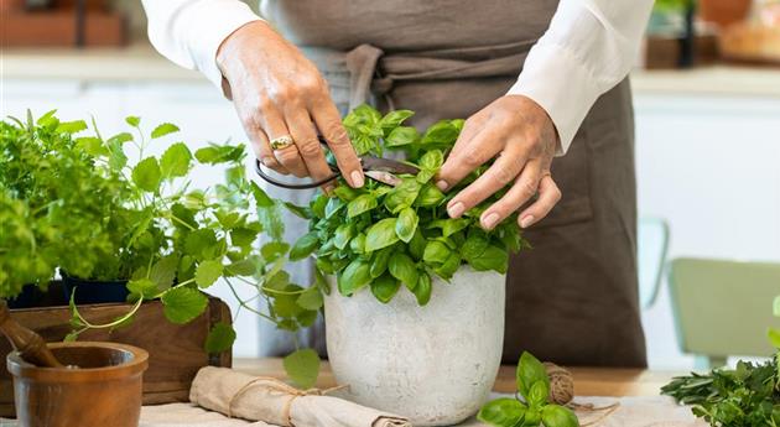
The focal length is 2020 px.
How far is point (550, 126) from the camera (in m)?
2.140
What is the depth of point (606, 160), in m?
2.459
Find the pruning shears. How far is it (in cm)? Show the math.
Pixel: (369, 171)
Opposite edges: (260, 177), (417, 168)
Apparent size = √((417 − 260)² + (177 − 168)²) = 157 px
Physical size ≈ 15.5 cm
Depth = focal length × physical size ÷ apparent size = 2020 × 15.5 ÷ 157 = 199.4 cm
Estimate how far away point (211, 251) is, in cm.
207.1
